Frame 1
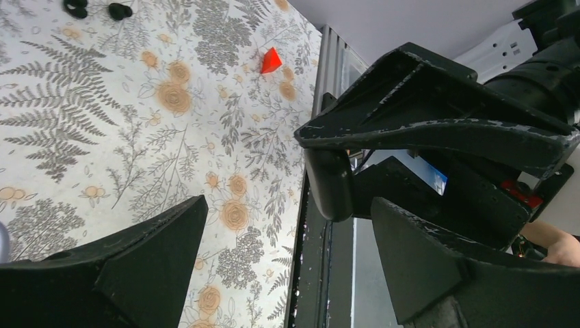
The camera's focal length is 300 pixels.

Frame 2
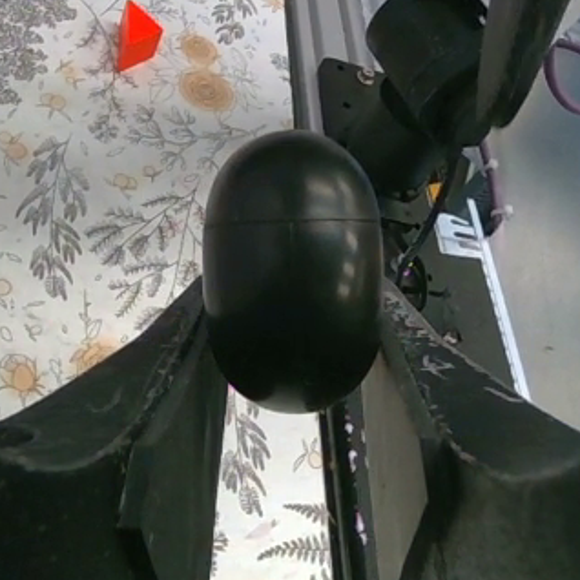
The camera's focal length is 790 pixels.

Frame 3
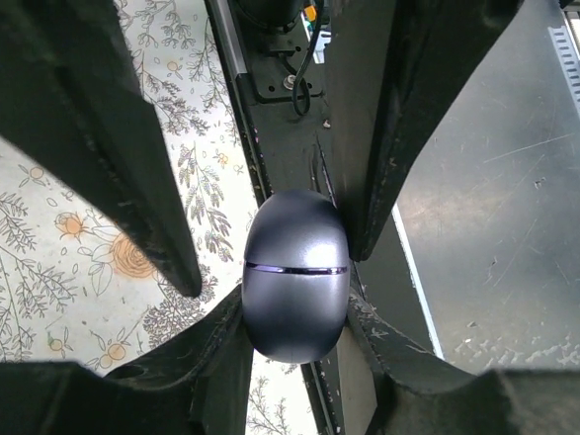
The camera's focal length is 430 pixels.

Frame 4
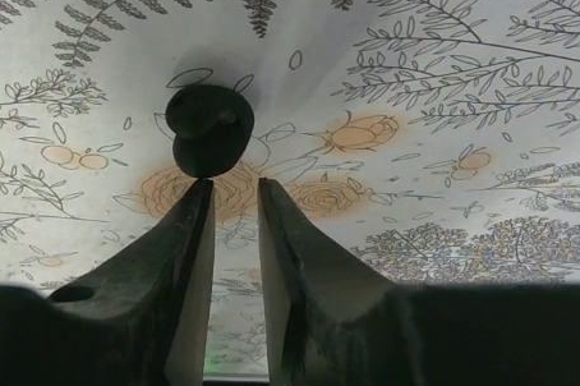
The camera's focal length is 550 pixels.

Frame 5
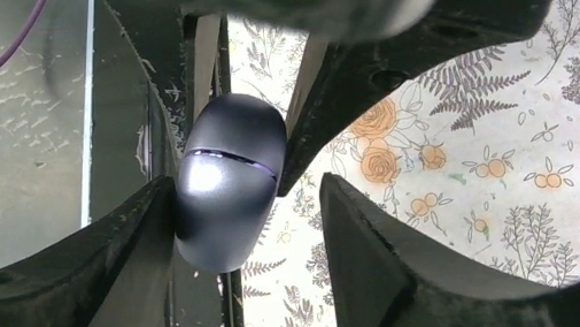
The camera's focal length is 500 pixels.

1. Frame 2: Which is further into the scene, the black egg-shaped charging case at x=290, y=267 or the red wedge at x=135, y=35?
the red wedge
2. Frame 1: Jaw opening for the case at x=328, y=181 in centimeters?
roughly 2.6 cm
